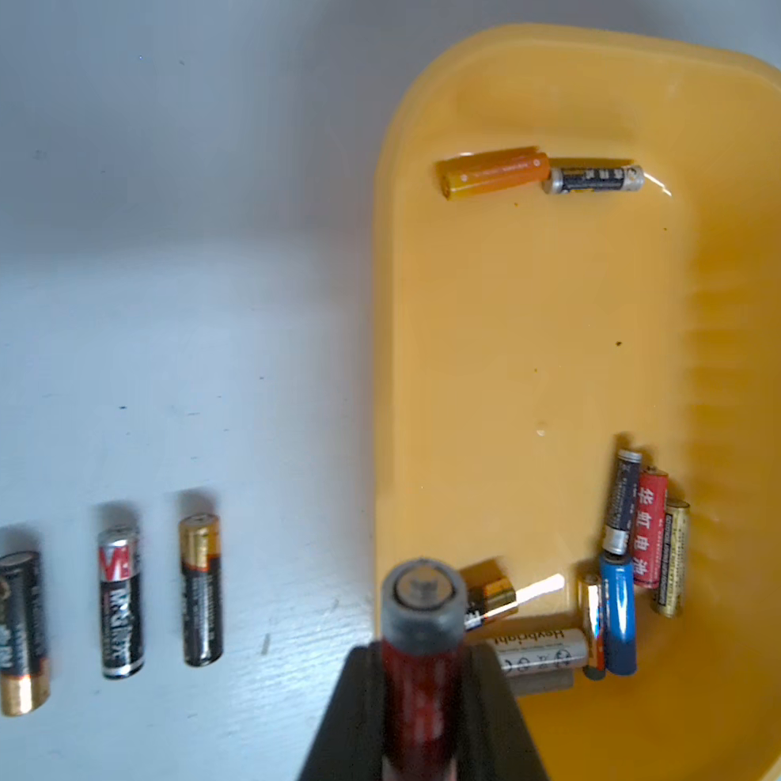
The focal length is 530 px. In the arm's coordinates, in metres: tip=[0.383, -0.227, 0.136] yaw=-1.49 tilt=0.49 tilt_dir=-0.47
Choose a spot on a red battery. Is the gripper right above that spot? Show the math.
Red battery: pixel (419, 710)
Spot straight below the gripper: (424, 666)
Gap right in the picture ~ -0.005 m
Gap up in the picture ~ 0.002 m
Picture right, in the arm's axes = (cos(yaw), sin(yaw)) = (cos(-1.49), sin(-1.49)) = (0.081, -0.997)
Picture up, in the arm's axes = (-sin(yaw), cos(yaw)) = (0.997, 0.081)
Move = gap right * picture right + gap up * picture up = -0.005 * (0.081, -0.997) + 0.002 * (0.997, 0.081) = (0.002, 0.005) m
Goal = tip + move = (0.383, -0.227) + (0.002, 0.005) = (0.385, -0.222) m
Length of the move = sqrt(0.002**2 + 0.005**2) = 0.005 m
Lined up (within 0.02 m)? 0.005 < 0.02, so yes
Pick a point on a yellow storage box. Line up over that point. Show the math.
Yellow storage box: pixel (536, 325)
Spot straight below the gripper: (424, 666)
Gap right in the picture ~ 0.082 m
Gap up in the picture ~ 0.059 m
Picture right, in the arm's axes = (cos(yaw), sin(yaw)) = (cos(-1.49), sin(-1.49)) = (0.081, -0.997)
Picture up, in the arm's axes = (-sin(yaw), cos(yaw)) = (0.997, 0.081)
Move = gap right * picture right + gap up * picture up = 0.082 * (0.081, -0.997) + 0.059 * (0.997, 0.081) = (0.065, -0.077) m
Goal = tip + move = (0.383, -0.227) + (0.065, -0.077) = (0.448, -0.304) m
Length of the move = sqrt(0.065**2 + (-0.077)**2) = 0.101 m
Lined up before moving (within 0.02 m)? 0.101 >= 0.02, so no
